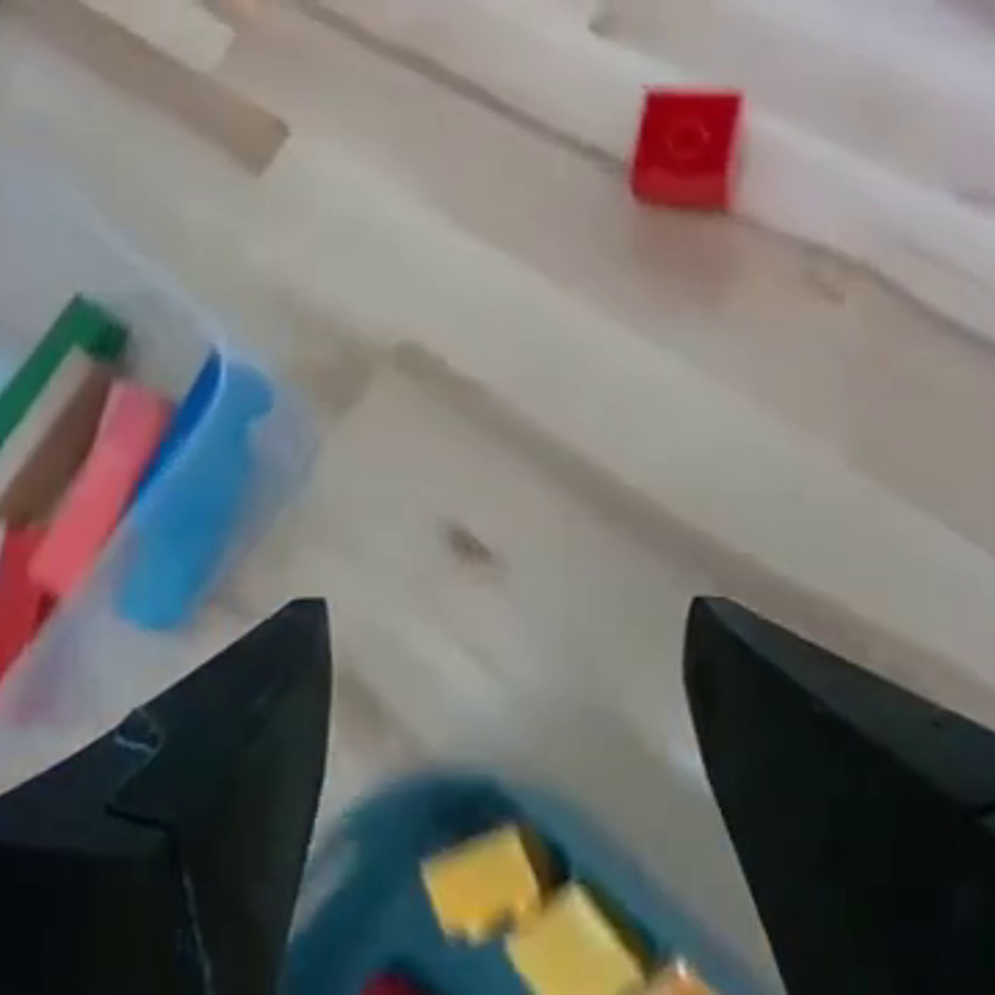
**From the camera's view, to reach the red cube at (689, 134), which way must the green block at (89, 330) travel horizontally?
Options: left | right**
right

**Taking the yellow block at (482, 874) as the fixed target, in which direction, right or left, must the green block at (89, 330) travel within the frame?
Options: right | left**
right

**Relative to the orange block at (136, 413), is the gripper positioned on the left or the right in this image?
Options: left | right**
right

